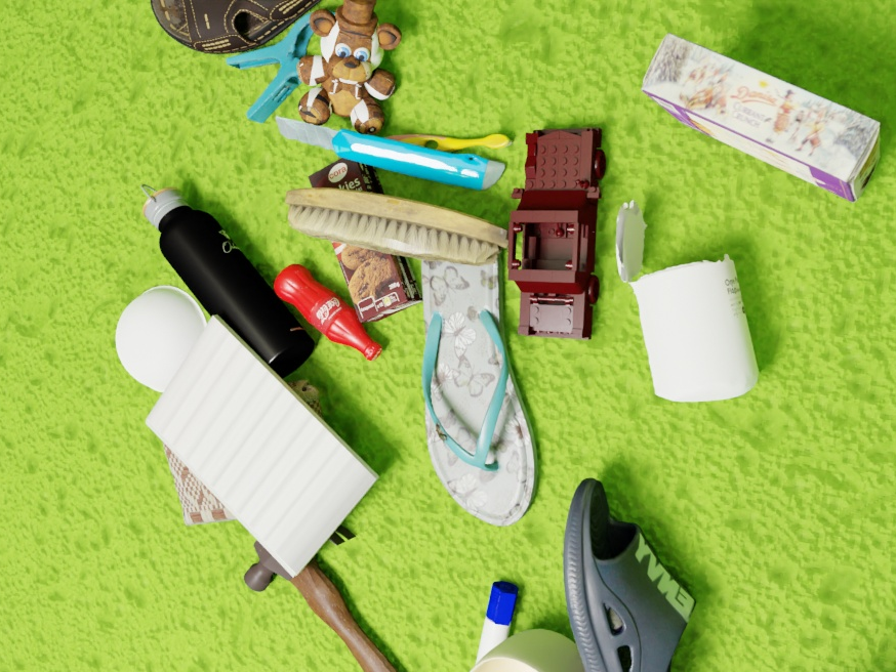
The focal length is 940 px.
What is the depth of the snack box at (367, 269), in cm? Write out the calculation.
Edges: (335, 160), (393, 314)
True size parallel to the image plane ≈ 14.7 cm
Size in the image = √((393 − 335)² + (314 − 160)²) = 165 px
Depth = focal length × true size / size in the image = 940 × 14.7 / 165 = 83.7 cm
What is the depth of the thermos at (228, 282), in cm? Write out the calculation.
Edges: (151, 191), (295, 369)
True size parallel to the image plane ≈ 21.7 cm
Size in the image = √((295 − 151)² + (369 − 191)²) = 229 px
Depth = focal length × true size / size in the image = 940 × 21.7 / 229 = 89.1 cm
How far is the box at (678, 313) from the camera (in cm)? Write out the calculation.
Edges: (633, 200), (683, 402)
True size parallel to the image plane ≈ 15.7 cm
Size in the image = √((683 − 633)² + (402 − 200)²) = 208 px
Depth = focal length × true size / size in the image = 940 × 15.7 / 208 = 71.0 cm
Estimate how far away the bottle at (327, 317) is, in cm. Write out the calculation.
Edges: (280, 271), (378, 356)
True size parallel to the image plane ≈ 11.9 cm
Size in the image = √((378 − 280)² + (356 − 271)²) = 130 px
Depth = focal length × true size / size in the image = 940 × 11.9 / 130 = 86.0 cm
